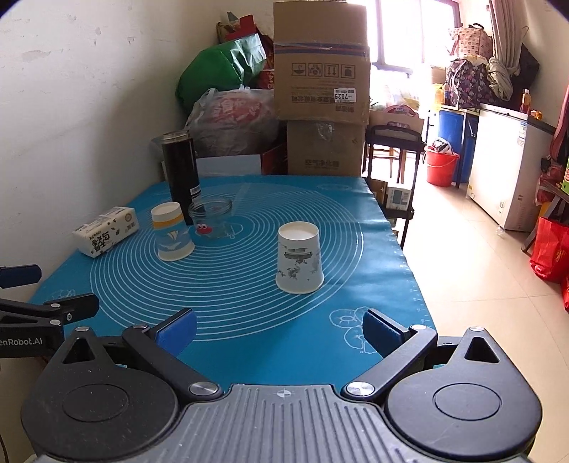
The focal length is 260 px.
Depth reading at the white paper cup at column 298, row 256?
325 mm
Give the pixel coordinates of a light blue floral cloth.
Not in frame
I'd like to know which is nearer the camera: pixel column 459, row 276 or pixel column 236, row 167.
Pixel column 236, row 167
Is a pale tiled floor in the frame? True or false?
True
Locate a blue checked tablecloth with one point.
Can't see any blue checked tablecloth
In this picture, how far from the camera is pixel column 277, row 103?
644 mm
